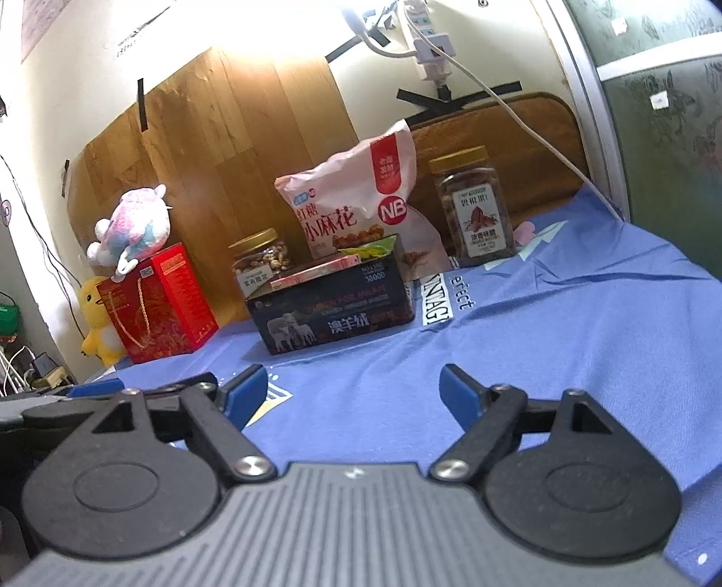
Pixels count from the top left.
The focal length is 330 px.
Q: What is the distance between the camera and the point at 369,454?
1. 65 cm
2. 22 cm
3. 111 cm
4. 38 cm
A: 2
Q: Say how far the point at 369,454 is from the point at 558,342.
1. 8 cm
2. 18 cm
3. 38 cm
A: 2
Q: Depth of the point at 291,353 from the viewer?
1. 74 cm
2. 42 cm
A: 2
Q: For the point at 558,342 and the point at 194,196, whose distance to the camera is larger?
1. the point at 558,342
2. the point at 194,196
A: 2
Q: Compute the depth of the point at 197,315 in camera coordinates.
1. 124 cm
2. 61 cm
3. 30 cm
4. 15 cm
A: 2
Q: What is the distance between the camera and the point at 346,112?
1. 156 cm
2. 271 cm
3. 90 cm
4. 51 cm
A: 4
